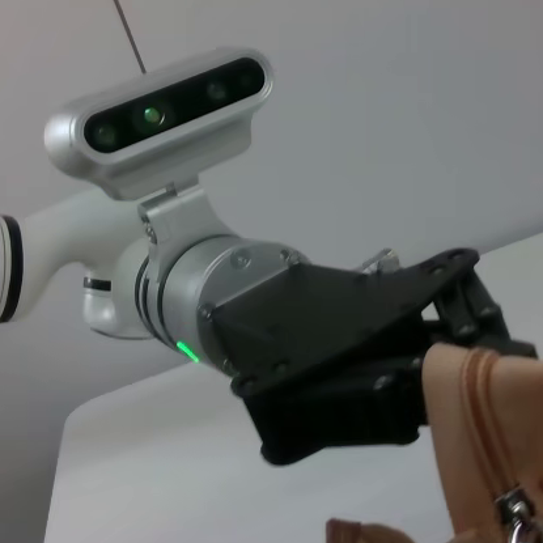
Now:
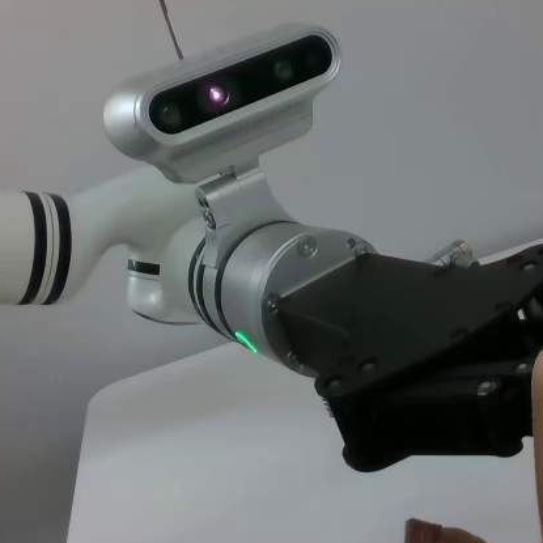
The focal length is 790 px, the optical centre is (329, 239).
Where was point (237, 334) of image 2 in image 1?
[179, 344]
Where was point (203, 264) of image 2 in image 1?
[147, 279]
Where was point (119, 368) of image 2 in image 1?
[93, 384]
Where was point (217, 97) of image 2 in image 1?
[152, 117]
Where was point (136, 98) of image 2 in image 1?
[71, 120]
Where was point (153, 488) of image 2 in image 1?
[125, 503]
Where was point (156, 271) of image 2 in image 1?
[108, 287]
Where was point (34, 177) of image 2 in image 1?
[2, 197]
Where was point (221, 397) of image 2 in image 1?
[193, 410]
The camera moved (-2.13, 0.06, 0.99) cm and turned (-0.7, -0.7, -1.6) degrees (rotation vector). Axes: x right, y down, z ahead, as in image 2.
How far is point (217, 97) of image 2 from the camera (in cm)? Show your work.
Match in image 1: (152, 117)
Lens distortion: small
Corrected for the turn = (152, 117) rotated by (0.7, 0.7, 1.6) degrees = (165, 103)
Parallax in x = 165 - 217 = -52 px
Pixels from centre = 165 - 329 = -164 px
Depth = (focal length × move right - pixels from centre × move ahead) / parallax = (790 × (-2.13) - (-164) × 0.99) / (-52) = (-1682.7 - (-162.36)) / (-52) = -1520.34 / (-52) = 29.2 cm
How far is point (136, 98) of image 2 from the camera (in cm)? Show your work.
Match in image 1: (71, 120)
Lens distortion: small
Corrected for the turn = (71, 120) rotated by (0.7, 0.7, 1.6) degrees = (85, 104)
Parallax in x = 85 - 136 = -51 px
Pixels from centre = 85 - 329 = -244 px
Depth = (focal length × move right - pixels from centre × move ahead) / parallax = (790 × (-2.13) - (-244) × 0.99) / (-51) = (-1682.7 - (-241.56)) / (-51) = -1441.14 / (-51) = 28.3 cm
